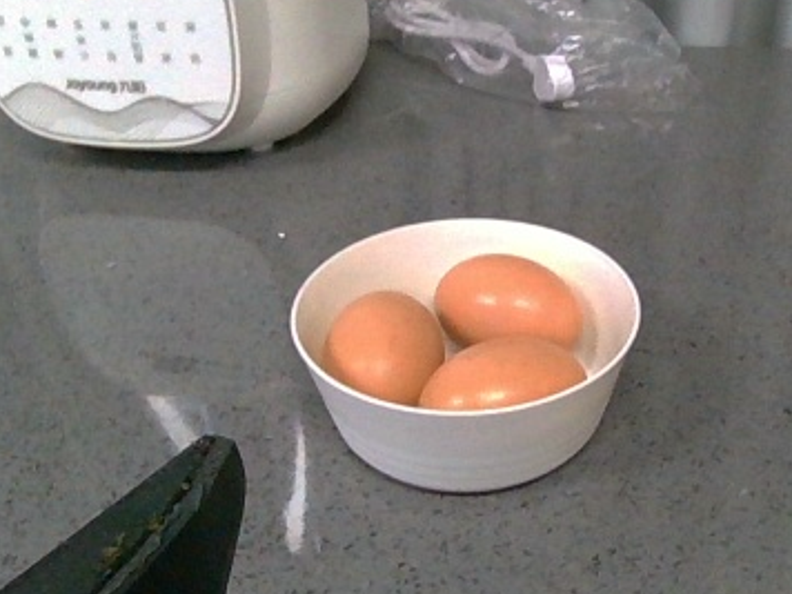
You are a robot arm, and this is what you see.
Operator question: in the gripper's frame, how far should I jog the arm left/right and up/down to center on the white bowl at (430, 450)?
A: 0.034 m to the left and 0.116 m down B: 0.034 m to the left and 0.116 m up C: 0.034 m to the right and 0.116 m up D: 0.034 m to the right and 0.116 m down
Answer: A
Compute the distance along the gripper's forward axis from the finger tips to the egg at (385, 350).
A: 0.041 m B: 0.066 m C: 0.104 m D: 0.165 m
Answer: D
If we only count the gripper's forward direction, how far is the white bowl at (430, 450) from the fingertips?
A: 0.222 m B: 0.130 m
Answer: B
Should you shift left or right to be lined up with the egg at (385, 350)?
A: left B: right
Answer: A
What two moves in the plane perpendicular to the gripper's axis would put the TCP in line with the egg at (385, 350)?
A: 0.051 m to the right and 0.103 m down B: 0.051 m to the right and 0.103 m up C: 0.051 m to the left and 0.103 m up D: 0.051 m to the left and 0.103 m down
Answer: D
